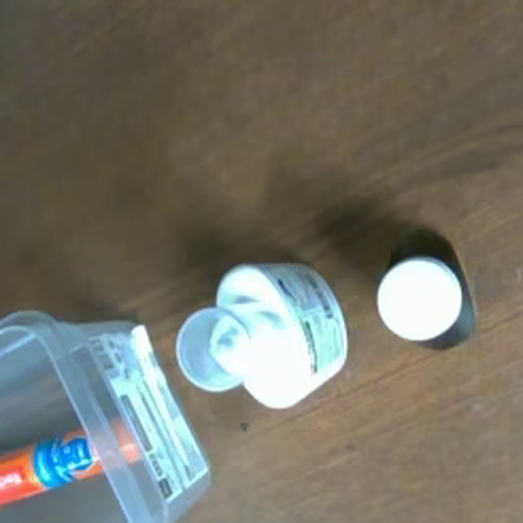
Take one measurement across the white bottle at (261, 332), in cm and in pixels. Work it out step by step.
True span ≈ 5.5 cm
Edge pixels: (261, 266), (261, 400)
Span in the image = 400 - 266 = 134 px
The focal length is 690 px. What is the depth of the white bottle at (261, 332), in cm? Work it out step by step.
Distance = focal length × true span / span in the image = 690 × 5.5 / 134 = 28.3 cm
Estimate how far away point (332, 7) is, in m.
0.363
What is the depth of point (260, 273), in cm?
28.5
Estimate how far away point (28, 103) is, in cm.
41.6
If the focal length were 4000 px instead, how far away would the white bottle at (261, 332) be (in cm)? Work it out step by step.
Distance = focal length × true span / span in the image = 4000 × 5.5 / 134 = 164.2 cm
